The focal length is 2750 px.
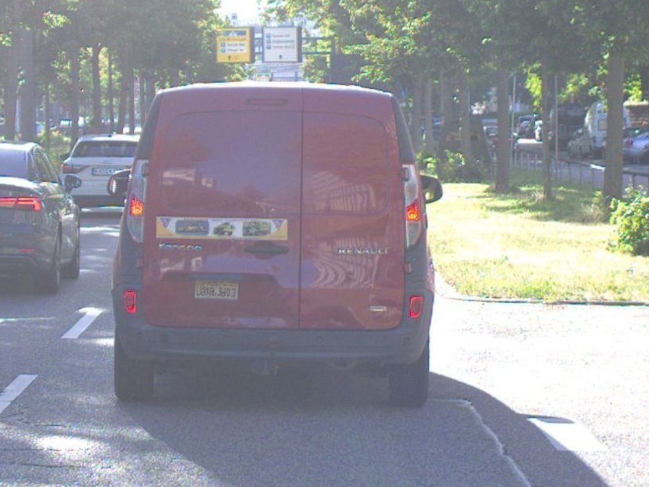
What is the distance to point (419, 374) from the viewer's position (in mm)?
14794

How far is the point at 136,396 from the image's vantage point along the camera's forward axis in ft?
47.6

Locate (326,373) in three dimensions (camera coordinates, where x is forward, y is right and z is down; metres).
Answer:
(14.96, 0.01, 0.70)

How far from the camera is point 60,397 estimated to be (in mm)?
15344

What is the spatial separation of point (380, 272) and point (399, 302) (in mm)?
179

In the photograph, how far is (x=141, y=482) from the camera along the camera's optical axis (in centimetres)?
1180

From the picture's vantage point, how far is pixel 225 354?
14109 millimetres

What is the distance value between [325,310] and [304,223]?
18.2 inches

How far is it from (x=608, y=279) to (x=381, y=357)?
11978 millimetres

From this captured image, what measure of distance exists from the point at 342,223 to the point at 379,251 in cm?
24

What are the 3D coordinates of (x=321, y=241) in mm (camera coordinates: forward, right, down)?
(14184, -17, -13)

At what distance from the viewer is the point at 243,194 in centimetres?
1416

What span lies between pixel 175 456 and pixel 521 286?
1217 cm

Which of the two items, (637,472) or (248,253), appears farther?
(248,253)

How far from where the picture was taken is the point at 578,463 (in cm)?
1285

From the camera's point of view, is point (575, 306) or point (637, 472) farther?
point (575, 306)

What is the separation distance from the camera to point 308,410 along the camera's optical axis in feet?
48.8

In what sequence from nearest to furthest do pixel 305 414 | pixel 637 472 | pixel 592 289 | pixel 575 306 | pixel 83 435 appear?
pixel 637 472
pixel 83 435
pixel 305 414
pixel 575 306
pixel 592 289

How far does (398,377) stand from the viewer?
48.2 ft

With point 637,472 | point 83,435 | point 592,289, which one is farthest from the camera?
point 592,289

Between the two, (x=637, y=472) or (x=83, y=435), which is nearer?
(x=637, y=472)

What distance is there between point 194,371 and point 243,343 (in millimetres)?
681

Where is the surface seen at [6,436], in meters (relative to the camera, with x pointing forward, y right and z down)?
(13.48, -1.56, 0.94)
